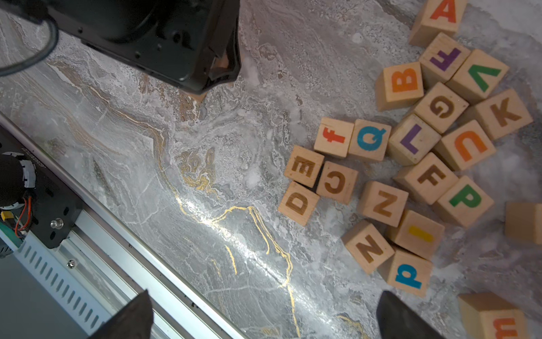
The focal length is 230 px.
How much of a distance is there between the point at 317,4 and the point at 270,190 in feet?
0.629

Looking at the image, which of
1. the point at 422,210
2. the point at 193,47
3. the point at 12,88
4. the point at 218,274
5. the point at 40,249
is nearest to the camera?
the point at 193,47

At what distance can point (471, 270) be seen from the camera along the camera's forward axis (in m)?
0.216

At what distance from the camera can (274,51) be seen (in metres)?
0.256

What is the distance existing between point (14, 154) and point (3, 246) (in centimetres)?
12.1

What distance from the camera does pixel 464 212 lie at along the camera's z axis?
193 millimetres

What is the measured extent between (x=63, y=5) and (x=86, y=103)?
270mm

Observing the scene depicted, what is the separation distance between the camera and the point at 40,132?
300 millimetres

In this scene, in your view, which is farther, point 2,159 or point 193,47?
point 2,159

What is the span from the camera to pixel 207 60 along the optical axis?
11.1 cm

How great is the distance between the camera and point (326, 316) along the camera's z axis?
0.232 meters

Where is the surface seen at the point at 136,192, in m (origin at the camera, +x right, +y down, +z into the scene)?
(-0.165, 0.026, 0.273)

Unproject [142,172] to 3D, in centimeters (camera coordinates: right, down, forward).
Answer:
(-15.7, 0.4, 27.3)

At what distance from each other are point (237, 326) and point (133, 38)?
259 mm

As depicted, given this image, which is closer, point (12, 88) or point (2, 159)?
point (2, 159)

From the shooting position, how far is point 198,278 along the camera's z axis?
255 mm

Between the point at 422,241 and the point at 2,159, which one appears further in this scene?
the point at 2,159

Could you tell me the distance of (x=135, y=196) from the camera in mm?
273

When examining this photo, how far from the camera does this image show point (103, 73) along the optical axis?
0.289m

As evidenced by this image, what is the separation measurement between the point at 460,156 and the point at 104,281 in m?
0.391

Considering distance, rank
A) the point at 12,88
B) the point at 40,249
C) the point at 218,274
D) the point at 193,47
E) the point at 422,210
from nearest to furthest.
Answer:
the point at 193,47 < the point at 422,210 < the point at 218,274 < the point at 40,249 < the point at 12,88

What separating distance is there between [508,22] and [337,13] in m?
0.153

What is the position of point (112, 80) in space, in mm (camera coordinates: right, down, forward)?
(-203, -106, 286)
